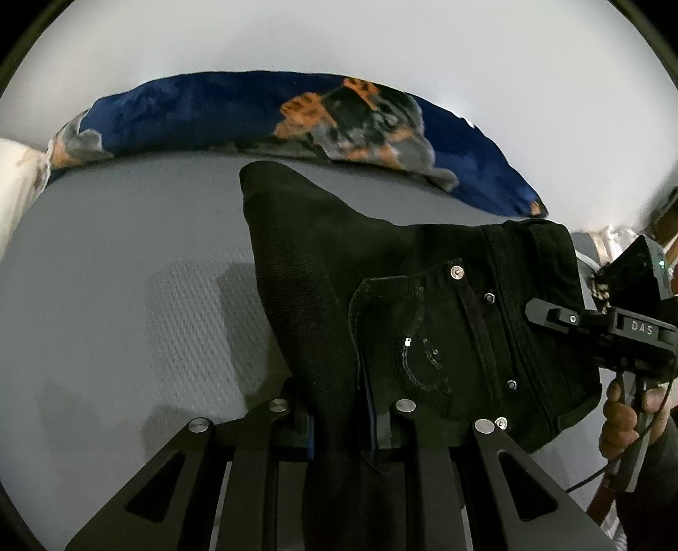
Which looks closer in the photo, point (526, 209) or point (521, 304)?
point (521, 304)

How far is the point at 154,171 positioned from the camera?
25.1cm

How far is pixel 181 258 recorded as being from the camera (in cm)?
20.4

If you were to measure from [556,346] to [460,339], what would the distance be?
84mm

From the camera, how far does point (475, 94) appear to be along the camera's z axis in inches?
12.70

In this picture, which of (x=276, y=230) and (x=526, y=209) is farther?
(x=526, y=209)

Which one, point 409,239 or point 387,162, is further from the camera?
point 387,162

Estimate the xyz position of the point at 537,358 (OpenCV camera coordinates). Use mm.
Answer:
(132, 49, 134)

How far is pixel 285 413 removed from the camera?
77mm

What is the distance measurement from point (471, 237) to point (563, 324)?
3.83 inches

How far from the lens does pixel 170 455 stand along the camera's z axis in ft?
0.16

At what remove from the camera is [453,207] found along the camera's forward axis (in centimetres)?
38.0

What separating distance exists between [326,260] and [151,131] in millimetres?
308

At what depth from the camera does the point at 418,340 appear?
0.14 metres

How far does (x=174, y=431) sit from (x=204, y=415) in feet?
0.09

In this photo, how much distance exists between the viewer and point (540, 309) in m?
0.14

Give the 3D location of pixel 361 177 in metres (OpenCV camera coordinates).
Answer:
(0.031, -0.152, 0.346)

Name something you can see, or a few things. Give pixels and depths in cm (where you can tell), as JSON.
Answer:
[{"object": "black pants", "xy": [381, 305], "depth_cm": 14.0}, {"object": "plain white wall", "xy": [339, 38]}, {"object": "grey bed", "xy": [118, 296], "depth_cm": 16.5}]
